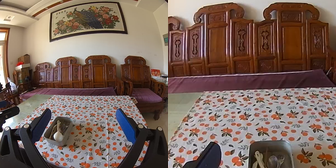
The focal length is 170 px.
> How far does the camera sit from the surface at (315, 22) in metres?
1.44
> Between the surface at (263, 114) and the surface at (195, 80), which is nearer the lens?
surface at (263, 114)
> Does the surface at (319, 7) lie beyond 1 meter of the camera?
Yes.
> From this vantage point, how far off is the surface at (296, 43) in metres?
1.50
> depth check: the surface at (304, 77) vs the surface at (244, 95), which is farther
surface at (304, 77)
